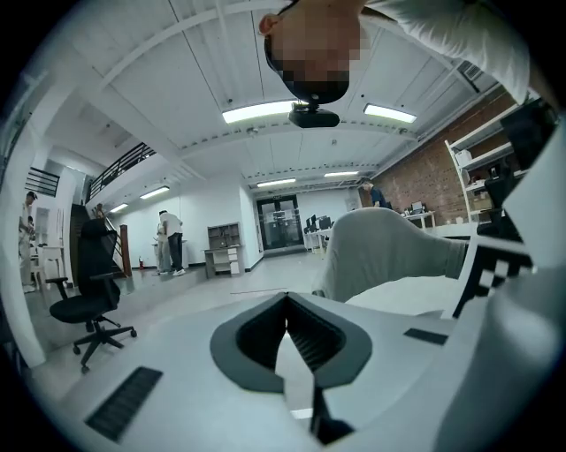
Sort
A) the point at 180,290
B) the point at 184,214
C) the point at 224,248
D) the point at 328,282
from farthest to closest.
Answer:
the point at 184,214
the point at 224,248
the point at 180,290
the point at 328,282

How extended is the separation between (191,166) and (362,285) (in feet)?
13.16

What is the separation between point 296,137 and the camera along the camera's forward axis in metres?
2.71

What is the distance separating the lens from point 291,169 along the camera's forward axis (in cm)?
422.0

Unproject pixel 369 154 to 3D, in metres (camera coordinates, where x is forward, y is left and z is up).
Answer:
(3.511, -2.769, 2.306)

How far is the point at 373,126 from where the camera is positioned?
2.25 metres

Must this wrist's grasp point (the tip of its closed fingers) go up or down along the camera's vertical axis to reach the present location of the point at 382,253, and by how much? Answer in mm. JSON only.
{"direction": "down", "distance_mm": 40}

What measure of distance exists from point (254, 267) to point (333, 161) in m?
4.18

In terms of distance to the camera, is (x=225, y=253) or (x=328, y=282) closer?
(x=328, y=282)

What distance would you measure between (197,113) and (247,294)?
3.08 meters

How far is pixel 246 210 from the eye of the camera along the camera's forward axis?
3917 mm

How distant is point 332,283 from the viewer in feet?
1.03

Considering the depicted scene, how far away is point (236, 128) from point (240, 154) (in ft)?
2.81

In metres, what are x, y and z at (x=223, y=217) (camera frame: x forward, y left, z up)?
(3.446, 1.615, 0.226)

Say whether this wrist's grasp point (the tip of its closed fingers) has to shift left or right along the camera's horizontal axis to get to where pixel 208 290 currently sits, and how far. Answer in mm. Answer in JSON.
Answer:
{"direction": "left", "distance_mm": 1401}

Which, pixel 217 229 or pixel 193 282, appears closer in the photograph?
pixel 193 282

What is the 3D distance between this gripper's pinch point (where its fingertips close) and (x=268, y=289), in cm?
217.2

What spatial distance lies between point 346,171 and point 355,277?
461.0 centimetres

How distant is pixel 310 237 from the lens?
4.59 m

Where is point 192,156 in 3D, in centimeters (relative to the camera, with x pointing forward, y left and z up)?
(260.0, 214.4, 165.2)

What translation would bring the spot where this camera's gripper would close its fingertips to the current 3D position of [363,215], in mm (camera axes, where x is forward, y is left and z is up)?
(317, -276, 89)

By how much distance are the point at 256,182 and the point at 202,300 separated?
3.78 meters

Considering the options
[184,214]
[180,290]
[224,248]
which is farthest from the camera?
[184,214]

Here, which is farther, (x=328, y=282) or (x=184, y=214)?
(x=184, y=214)

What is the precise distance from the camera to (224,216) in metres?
3.45

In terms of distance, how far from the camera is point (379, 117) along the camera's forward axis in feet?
6.57

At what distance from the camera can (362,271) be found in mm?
370
